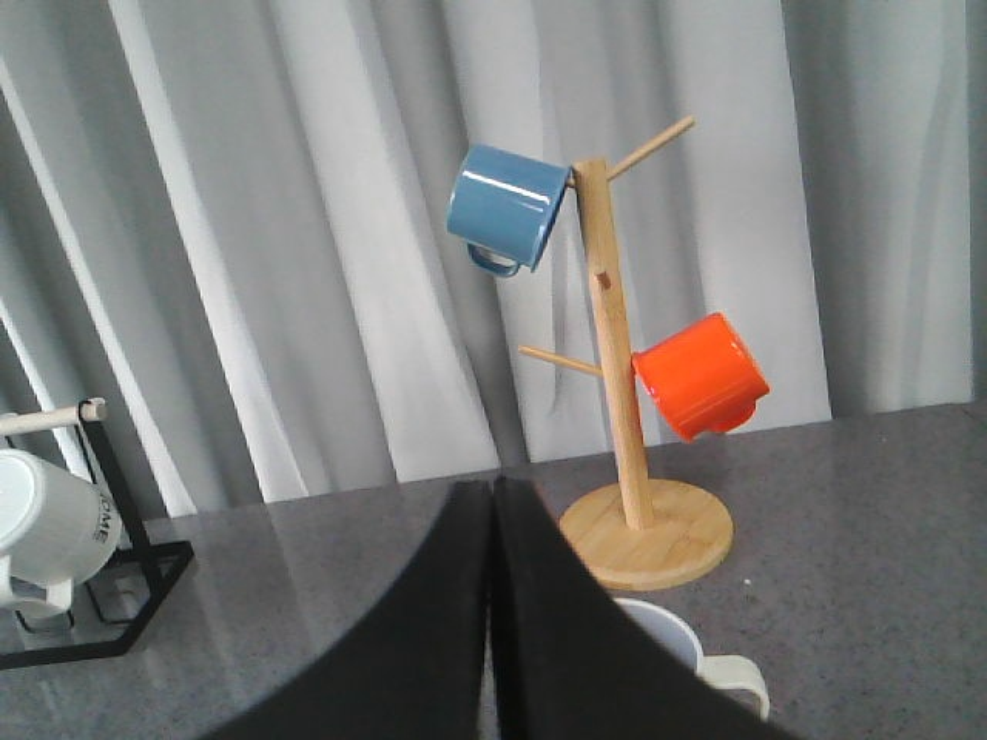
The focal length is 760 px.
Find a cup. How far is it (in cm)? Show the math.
Location: (505, 201)
Opposite edges: (450, 197), (551, 227)
Size in pixels = sqrt((551 - 450)^2 + (227 - 197)^2) = 105 px
Real size: about 6.8 cm
Distance = focal length * real size / size in pixels = 760 * 6.8 / 105 = 49.2 cm
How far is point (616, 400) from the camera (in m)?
0.55
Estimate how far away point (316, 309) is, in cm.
72.6
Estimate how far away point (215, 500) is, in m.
0.78
